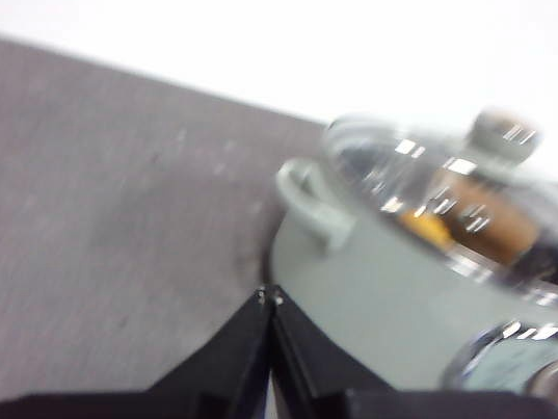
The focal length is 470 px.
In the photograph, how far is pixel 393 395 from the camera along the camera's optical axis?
57 mm

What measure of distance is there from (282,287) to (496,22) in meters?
0.672

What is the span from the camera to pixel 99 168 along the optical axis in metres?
0.486

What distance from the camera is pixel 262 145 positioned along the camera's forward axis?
670mm

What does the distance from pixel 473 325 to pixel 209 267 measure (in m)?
0.219

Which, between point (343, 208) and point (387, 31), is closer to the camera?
point (343, 208)

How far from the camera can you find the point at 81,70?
0.694m

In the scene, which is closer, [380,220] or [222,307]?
[380,220]

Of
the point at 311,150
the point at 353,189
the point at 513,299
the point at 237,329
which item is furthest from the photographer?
the point at 311,150

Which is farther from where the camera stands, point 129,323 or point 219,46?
point 219,46

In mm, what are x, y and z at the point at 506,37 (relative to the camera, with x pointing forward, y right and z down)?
(809, 385, -291)

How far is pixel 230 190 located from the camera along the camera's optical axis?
0.533m

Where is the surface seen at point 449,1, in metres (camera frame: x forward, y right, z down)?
(0.762, 0.272, -0.333)

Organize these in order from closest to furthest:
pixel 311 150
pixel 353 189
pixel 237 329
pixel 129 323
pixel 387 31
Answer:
pixel 237 329, pixel 353 189, pixel 129 323, pixel 311 150, pixel 387 31

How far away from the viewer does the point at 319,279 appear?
32.4 centimetres

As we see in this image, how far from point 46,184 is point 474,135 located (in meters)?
0.368

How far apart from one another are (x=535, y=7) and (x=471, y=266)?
709mm

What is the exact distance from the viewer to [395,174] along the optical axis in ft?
1.454

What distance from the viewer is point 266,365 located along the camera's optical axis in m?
0.115

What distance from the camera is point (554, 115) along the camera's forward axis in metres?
0.913

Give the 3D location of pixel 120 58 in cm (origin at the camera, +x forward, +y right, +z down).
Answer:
(74.0, -25.1, -23.8)

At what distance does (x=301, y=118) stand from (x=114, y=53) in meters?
0.322

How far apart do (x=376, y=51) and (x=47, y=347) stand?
2.247 ft
